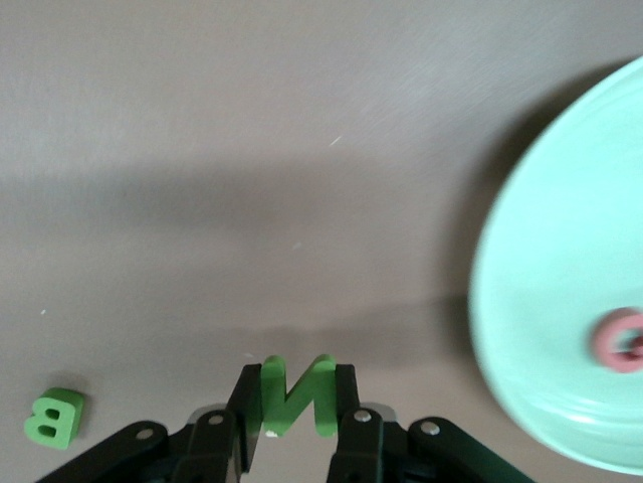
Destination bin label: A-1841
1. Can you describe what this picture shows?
A black gripper holds a green letter shaped like an N or M over a grey surface, with a green letter B at the left and a mint-coloured dish holding a pink ring-shaped piece at the right.
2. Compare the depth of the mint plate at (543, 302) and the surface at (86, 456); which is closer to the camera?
surface at (86, 456)
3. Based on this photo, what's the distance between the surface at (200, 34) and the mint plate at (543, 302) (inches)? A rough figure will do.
8
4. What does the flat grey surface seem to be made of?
Brushed metal
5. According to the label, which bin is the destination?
The destination bin is A-1841.
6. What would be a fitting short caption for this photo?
Robot gripper holding a green letter
